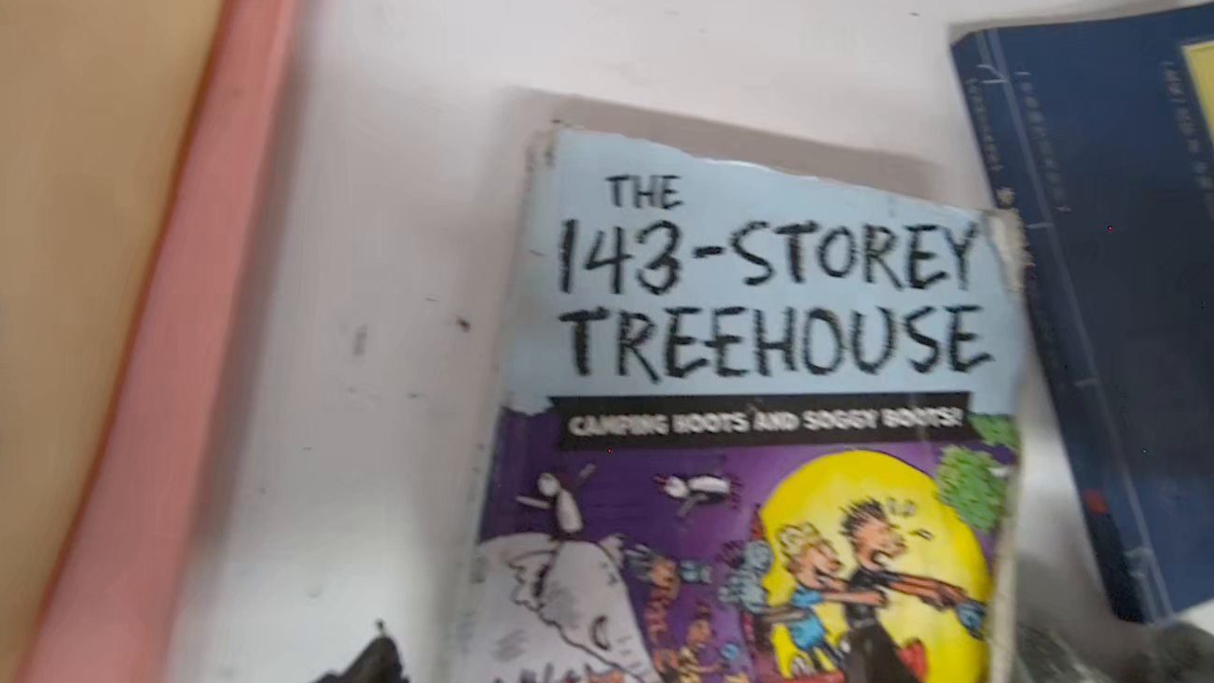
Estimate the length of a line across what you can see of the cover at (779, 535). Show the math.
True size ≈ 12.5 cm
Opposite edges: (485, 498), (995, 562)
Size in the image = √((995 - 485)² + (562 - 498)²) = 514 px
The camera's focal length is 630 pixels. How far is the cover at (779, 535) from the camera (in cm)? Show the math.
Distance = focal length · true size / size in the image = 630 · 12.5 / 514 = 15.3 cm
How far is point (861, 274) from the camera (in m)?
0.163
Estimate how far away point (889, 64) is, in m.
0.218
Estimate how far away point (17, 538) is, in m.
0.124
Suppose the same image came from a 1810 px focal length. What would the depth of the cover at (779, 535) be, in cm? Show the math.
Distance = focal length · true size / size in the image = 1810 · 12.5 / 514 = 44.0 cm
